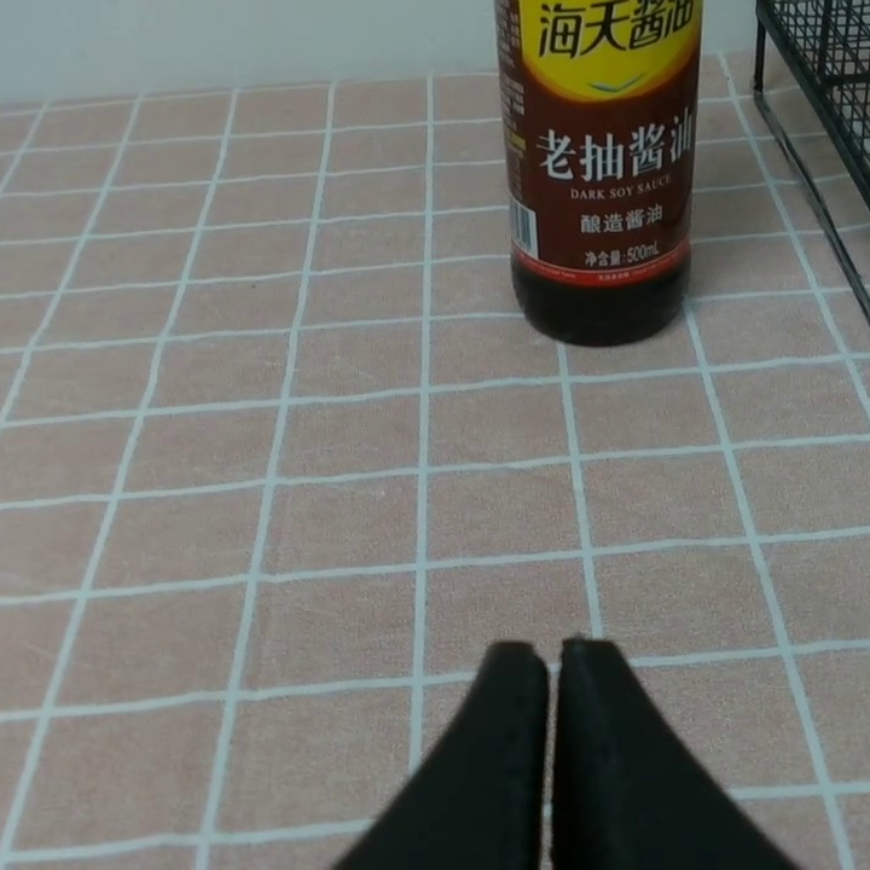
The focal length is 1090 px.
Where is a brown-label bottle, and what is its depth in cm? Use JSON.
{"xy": [597, 56], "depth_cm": 32.1}
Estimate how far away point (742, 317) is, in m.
0.41
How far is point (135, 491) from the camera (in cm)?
35.5
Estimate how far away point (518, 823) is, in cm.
7.9
